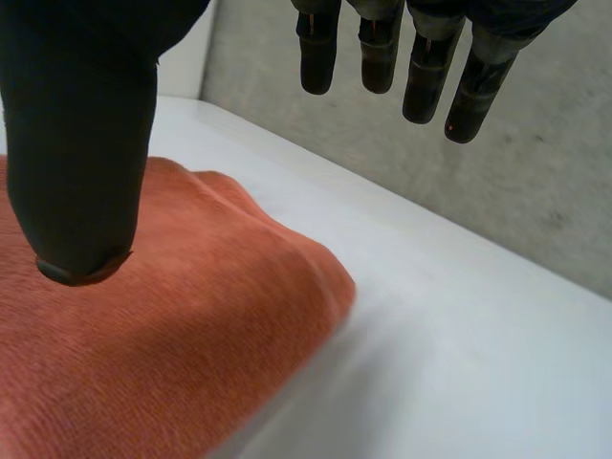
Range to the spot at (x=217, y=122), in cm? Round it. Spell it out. seventy-three centimetres
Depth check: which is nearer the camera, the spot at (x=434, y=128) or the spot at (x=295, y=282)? the spot at (x=295, y=282)
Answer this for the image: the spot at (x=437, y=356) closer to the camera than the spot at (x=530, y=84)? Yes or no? yes
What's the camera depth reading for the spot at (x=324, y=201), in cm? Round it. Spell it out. fifty-one centimetres
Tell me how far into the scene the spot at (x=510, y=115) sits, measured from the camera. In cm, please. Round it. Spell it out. fifty-six centimetres
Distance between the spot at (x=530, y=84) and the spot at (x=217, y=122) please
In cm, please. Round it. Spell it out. fifty-three centimetres
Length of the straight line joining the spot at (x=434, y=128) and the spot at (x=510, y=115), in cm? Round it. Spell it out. eleven centimetres
